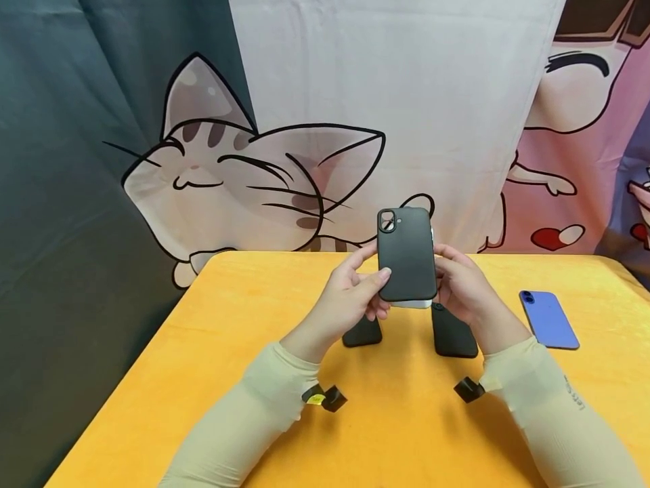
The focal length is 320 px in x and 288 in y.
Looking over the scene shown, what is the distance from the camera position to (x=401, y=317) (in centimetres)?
61.3

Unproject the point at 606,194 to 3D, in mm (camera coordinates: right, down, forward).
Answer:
(577, -114, 591)

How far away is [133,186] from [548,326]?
32.71 inches

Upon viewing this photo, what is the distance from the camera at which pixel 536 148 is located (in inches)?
22.67

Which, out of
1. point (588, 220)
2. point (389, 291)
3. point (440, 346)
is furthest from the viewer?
point (588, 220)

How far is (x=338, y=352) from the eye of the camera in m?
0.573

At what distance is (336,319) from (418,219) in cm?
18.8

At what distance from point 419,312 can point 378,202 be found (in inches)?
11.09

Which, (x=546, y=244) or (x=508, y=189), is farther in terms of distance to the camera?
(x=546, y=244)

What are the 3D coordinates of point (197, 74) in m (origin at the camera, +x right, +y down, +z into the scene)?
(-0.229, -0.342, 0.602)

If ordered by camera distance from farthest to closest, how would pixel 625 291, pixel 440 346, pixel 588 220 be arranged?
pixel 588 220, pixel 625 291, pixel 440 346

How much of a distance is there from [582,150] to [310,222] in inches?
22.79

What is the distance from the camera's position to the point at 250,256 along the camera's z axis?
851mm

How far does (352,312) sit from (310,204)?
420 millimetres

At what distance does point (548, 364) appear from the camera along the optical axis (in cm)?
34.6

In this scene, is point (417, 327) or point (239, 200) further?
point (239, 200)

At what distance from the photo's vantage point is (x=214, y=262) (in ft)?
2.730

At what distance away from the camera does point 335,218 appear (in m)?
0.756

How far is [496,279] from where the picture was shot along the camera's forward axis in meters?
0.681

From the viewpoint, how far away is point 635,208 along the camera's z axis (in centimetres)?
58.9

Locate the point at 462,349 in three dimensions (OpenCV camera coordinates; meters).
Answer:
(0.234, 0.199, 0.515)

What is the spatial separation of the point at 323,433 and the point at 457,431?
0.192 metres

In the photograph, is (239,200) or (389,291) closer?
(389,291)
